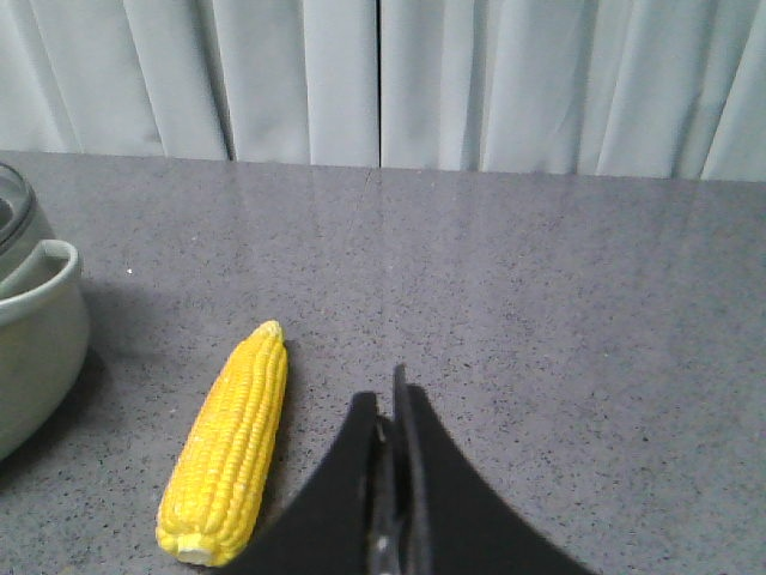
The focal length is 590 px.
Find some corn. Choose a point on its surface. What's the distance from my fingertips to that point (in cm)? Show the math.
Where the fingertips would meet: at (394, 435), depth ≈ 11.7 cm
Corn: at (226, 449), depth ≈ 32.4 cm
Forward = object depth − fingertip depth = 32.4 − 11.7 = 20.7 cm
Right of the fingertips ≈ -8.6 cm
Down from the fingertips ≈ 6.4 cm
Total distance = √(forward² + right² + down²) = √(20.7² + (-8.6)² + 6.4²) = 23.3 cm
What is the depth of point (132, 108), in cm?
74.6
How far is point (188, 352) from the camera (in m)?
0.461
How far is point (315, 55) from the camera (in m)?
0.677
